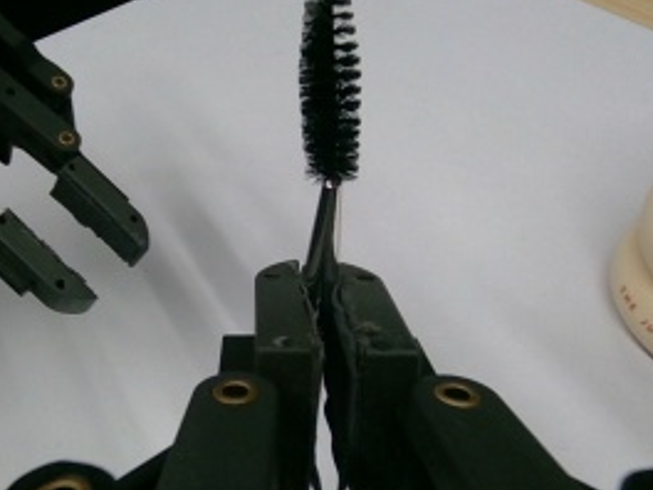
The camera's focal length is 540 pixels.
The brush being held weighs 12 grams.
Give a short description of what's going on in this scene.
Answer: A dark robotic gripper holds a small brush with black bristles upright between its jaws above a pale surface. Another gripper reaches in from the left, and part of a cream rounded object shows at the right edge.
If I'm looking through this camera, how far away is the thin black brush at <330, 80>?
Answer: Approximately 9.1 centimetres
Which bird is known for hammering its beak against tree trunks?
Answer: The woodpecker is known for hammering its beak against tree trunks.
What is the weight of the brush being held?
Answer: 12 grams
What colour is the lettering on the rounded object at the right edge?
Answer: The lettering is red.
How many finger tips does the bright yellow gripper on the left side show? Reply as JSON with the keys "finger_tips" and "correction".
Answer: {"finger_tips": 2, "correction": "The gripper on the left is dark, nearly black, not bright yellow."}
